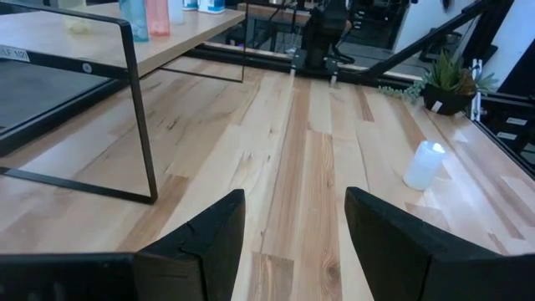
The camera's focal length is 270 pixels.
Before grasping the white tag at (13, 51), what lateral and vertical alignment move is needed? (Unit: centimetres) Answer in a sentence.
Move 21.7 cm to the left and 5.9 cm up to align with the white tag at (13, 51).

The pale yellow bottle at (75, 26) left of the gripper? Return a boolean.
true

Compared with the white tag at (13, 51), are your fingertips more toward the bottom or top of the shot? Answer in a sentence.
The fingertips are closer to the bottom edge than the white tag at (13, 51).

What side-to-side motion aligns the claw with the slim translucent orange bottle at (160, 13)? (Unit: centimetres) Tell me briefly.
Probably 13.1 cm to the left.

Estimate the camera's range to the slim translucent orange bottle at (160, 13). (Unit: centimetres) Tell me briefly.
Close to 29.5 cm.

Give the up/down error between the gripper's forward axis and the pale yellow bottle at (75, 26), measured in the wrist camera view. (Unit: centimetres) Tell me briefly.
Roughly 8.4 cm up.

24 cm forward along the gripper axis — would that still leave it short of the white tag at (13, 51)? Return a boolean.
false

